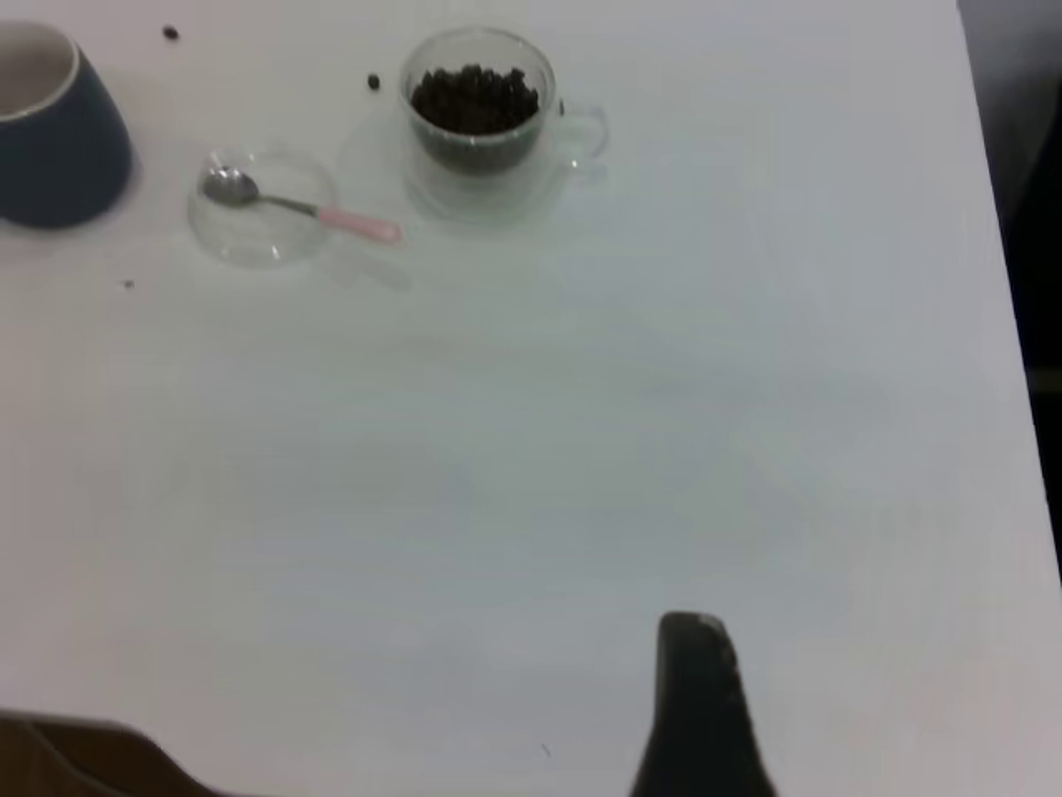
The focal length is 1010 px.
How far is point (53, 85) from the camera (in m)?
0.561
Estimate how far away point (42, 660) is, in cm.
46.5
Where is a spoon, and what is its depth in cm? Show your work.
Location: (226, 183)
Opposite edges: (204, 178), (396, 242)
Apparent size = √((396 - 204)² + (242 - 178)²) = 202 px
Actual size ≈ 12.2 cm
Distance from the camera = focal length × actual size / apparent size = 1010 × 12.2 / 202 = 61.0 cm
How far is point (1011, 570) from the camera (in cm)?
50.9
